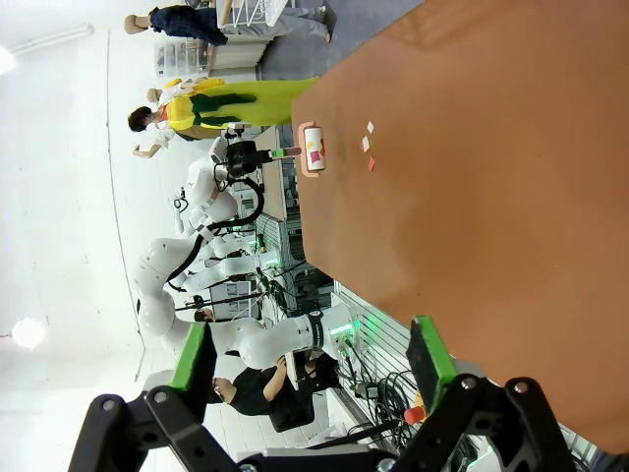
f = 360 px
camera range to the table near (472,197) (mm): 491
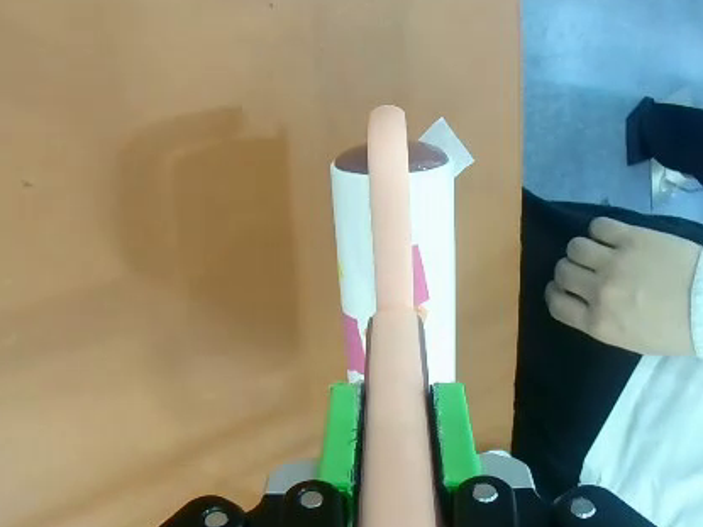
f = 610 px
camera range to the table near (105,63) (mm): 207
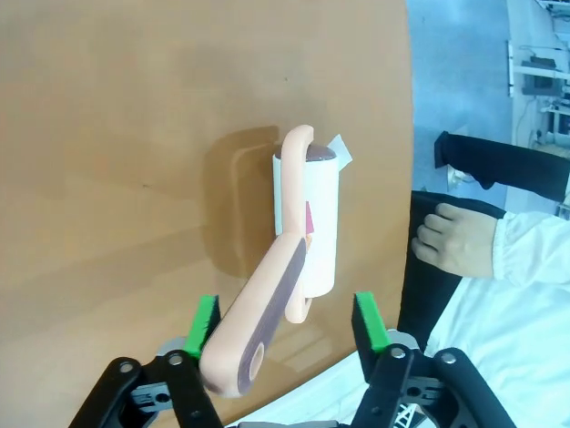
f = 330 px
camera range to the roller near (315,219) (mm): 203
